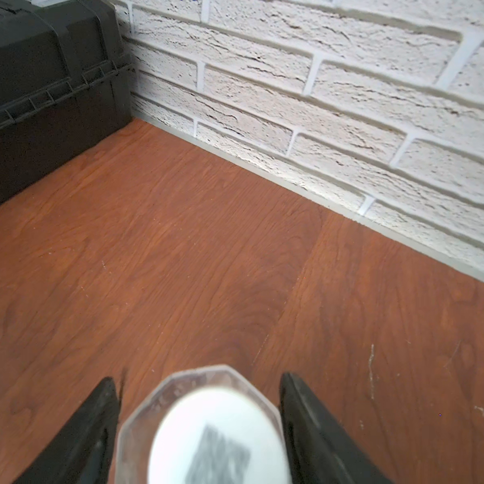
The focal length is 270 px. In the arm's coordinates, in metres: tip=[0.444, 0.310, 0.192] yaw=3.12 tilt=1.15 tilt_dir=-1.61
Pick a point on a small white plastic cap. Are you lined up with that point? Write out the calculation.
Small white plastic cap: pixel (218, 436)
Where the gripper would land if it went straight down: (203, 392)
Offset right in the picture: about 0.003 m
Offset up in the picture: about -0.014 m
Picture right, in the arm's axes = (cos(yaw), sin(yaw)) = (cos(3.12), sin(3.12)) = (-1.000, 0.022)
Picture up, in the arm's axes = (-sin(yaw), cos(yaw)) = (-0.022, -1.000)
Move = offset right * picture right + offset up * picture up = 0.003 * (-1.000, 0.022) + (-0.014) * (-0.022, -1.000) = (-0.003, 0.014) m
Target = tip + move = (0.444, 0.310) + (-0.003, 0.014) = (0.441, 0.324) m
Length of the move = sqrt((-0.003)^2 + 0.014^2) = 0.014 m
Lined up (within 0.02 m)? 0.014 < 0.02, so yes
